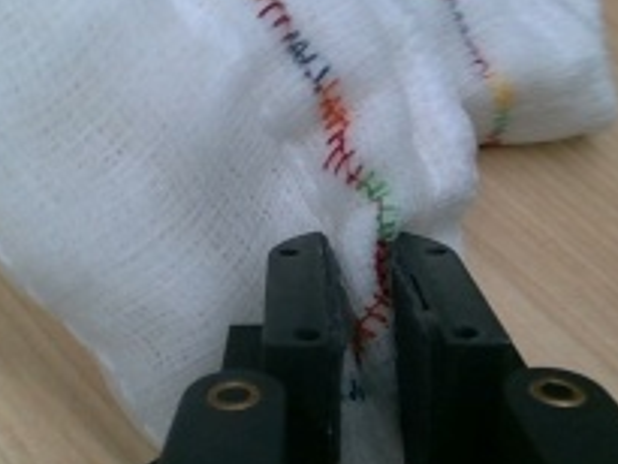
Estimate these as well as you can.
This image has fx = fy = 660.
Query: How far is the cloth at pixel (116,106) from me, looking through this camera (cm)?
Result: About 8.8 cm from the camera.
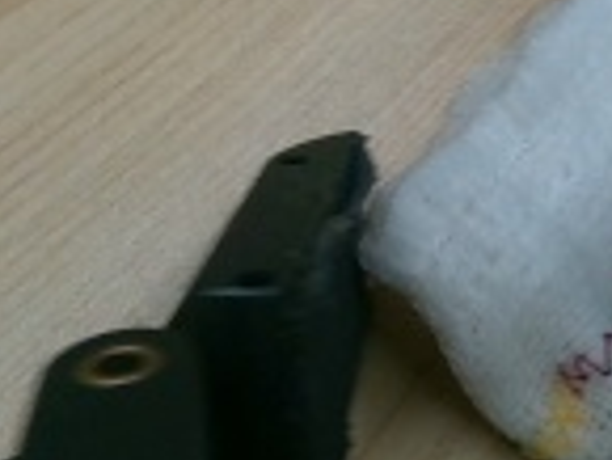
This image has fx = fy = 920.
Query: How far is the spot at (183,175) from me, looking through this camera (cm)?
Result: About 11.9 cm from the camera.
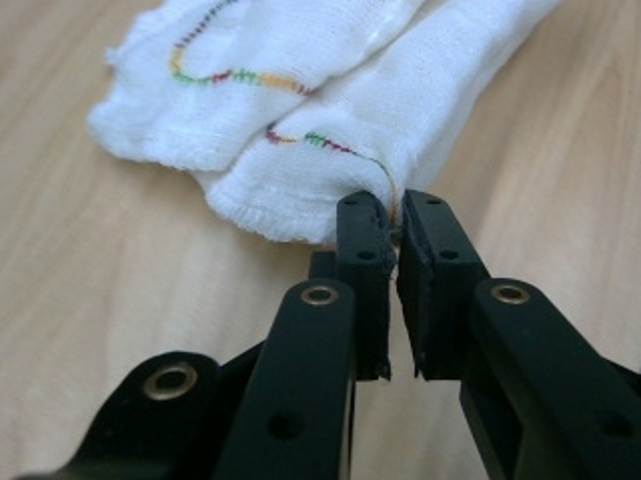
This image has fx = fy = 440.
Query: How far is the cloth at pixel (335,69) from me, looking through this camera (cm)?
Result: About 12.8 cm from the camera.
